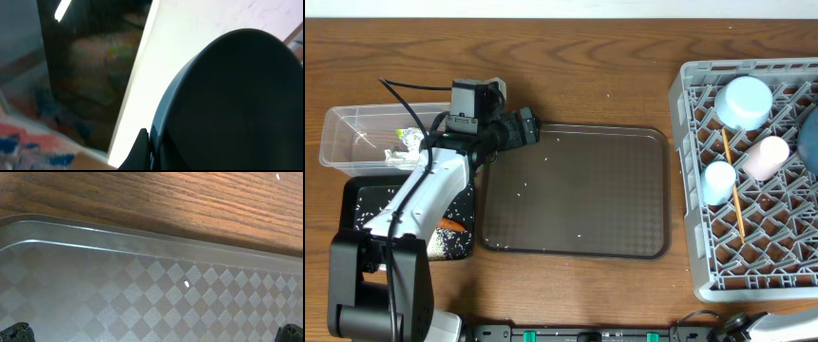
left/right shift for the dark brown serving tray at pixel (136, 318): 13 millimeters to the left
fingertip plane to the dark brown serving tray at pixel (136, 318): 82 millimeters
